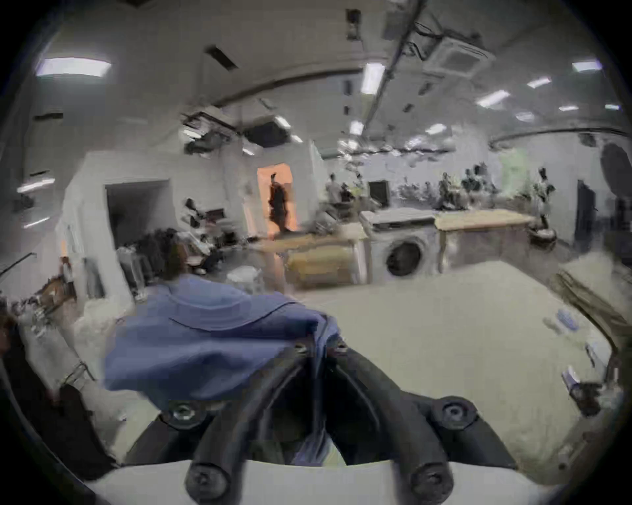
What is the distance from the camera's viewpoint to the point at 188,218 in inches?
118.21

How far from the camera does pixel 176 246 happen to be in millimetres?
3740

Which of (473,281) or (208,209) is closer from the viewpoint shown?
(473,281)

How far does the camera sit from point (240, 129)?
425.3cm

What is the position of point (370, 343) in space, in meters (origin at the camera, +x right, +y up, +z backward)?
(0.204, -0.342, -0.641)

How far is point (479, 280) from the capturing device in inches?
32.61

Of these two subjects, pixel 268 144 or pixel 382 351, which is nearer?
pixel 382 351

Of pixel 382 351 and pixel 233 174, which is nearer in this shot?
pixel 382 351

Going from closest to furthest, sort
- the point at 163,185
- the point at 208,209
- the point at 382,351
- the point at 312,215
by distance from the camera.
the point at 382,351, the point at 163,185, the point at 208,209, the point at 312,215

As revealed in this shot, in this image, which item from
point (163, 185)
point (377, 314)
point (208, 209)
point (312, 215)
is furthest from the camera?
point (312, 215)

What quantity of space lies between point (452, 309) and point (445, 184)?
6.599 m

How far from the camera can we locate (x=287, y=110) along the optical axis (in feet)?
20.780

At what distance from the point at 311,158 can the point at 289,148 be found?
85.8 cm

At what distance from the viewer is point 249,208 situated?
19.865 ft

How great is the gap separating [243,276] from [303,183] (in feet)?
16.380

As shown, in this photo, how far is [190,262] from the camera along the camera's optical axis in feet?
10.613

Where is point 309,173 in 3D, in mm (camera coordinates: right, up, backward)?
(-217, 2694, -5948)

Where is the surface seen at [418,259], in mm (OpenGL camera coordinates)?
(924, -56, -1539)

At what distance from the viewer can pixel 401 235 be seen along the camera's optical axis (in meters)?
1.443

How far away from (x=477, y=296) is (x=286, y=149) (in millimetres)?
6524

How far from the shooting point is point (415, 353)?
53.9 cm

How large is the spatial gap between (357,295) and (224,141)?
239.79 inches

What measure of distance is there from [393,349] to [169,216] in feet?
17.602
